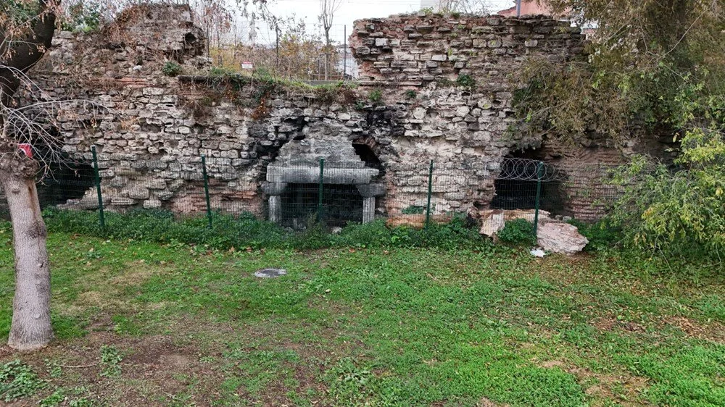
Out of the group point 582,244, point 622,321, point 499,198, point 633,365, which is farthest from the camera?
point 499,198

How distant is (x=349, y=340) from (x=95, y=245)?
16.9 feet

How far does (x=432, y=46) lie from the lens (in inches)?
332

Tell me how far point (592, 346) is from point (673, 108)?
15.1 feet

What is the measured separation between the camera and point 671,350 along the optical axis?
4684 mm

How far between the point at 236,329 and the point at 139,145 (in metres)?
5.47

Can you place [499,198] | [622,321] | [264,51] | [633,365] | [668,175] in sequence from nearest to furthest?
[633,365] → [622,321] → [668,175] → [499,198] → [264,51]

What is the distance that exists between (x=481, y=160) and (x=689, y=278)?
382 centimetres

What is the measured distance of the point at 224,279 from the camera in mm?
6297

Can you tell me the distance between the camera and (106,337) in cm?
464

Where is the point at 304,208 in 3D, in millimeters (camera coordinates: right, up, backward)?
(-1122, -106, -8836)

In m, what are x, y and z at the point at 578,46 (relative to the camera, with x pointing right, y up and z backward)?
(3.95, 2.87, -8.31)

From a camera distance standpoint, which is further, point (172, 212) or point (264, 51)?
point (264, 51)

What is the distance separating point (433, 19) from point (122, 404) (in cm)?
756

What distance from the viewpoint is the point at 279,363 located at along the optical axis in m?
4.27

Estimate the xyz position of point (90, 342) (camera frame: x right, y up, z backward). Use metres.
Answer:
(-2.71, -1.38, -4.52)

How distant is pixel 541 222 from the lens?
8117mm

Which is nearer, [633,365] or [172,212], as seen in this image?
[633,365]

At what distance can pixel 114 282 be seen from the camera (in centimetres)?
612

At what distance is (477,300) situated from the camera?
228 inches

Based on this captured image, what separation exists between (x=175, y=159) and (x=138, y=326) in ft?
15.1

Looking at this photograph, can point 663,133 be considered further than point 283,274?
Yes

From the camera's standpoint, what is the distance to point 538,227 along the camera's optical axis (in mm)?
7977
